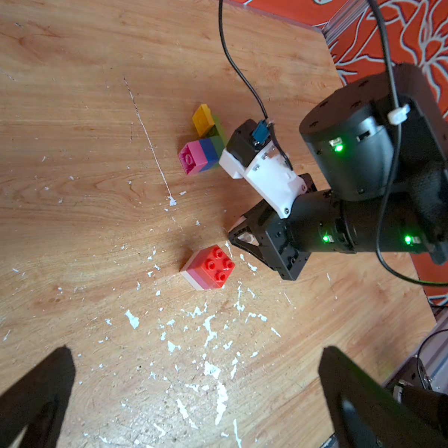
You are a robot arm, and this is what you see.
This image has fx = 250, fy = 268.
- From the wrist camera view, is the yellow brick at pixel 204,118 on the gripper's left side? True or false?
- False
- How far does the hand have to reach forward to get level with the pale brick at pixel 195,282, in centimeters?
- 16.8 centimeters in the pointing direction.
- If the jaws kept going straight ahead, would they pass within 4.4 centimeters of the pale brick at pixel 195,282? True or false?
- False
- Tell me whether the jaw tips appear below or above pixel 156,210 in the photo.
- The jaw tips appear below pixel 156,210 in the photo.
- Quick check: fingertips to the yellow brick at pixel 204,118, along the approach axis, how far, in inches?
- 12.3 inches in the pointing direction.
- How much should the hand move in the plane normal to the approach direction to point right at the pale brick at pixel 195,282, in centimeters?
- The gripper should go 0.1 centimeters to the right and 10.9 centimeters down.
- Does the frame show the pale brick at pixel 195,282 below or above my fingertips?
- In the frame, the pale brick at pixel 195,282 is above the fingertips.
